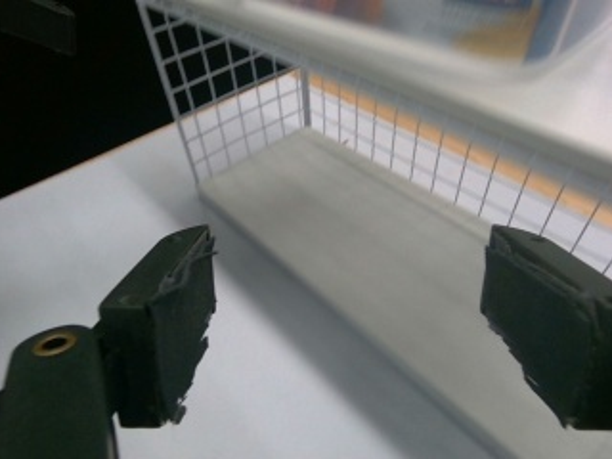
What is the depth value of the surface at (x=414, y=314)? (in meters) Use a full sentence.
The surface at (x=414, y=314) sits 0.301 meters from the camera.
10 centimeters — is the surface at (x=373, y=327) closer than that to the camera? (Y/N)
N
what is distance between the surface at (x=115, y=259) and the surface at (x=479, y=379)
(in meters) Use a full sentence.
A straight line from the surface at (x=115, y=259) to the surface at (x=479, y=379) would be 0.319 meters long.
